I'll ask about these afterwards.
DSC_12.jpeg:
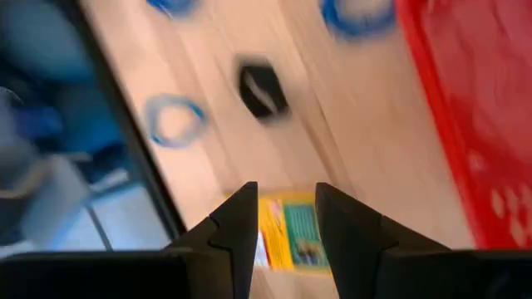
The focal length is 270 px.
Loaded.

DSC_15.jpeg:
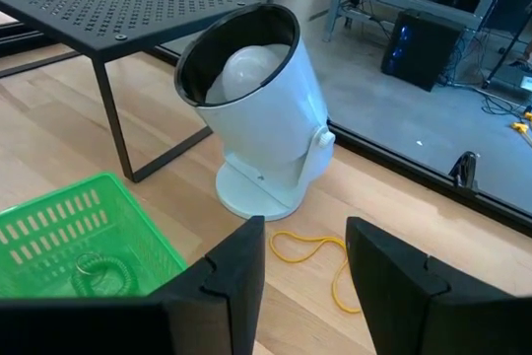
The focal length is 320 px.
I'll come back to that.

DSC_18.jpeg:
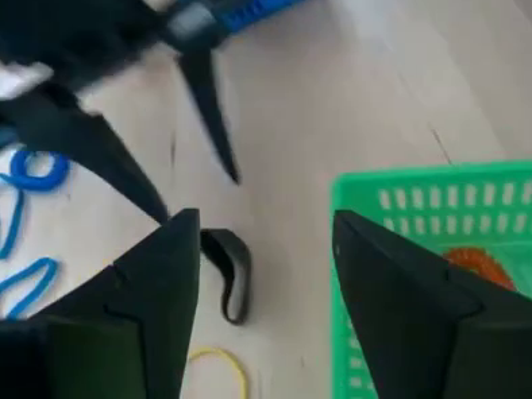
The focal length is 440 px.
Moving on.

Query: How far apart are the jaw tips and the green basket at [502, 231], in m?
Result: approx 0.149 m
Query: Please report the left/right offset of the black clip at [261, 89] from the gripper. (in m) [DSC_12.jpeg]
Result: Looks like 0.013 m left.
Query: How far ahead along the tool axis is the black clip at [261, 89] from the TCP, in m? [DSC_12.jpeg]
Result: The black clip at [261, 89] is 0.127 m ahead.
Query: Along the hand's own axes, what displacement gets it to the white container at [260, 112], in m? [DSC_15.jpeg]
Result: It needs 0.025 m left, 0.015 m up and 0.142 m forward.
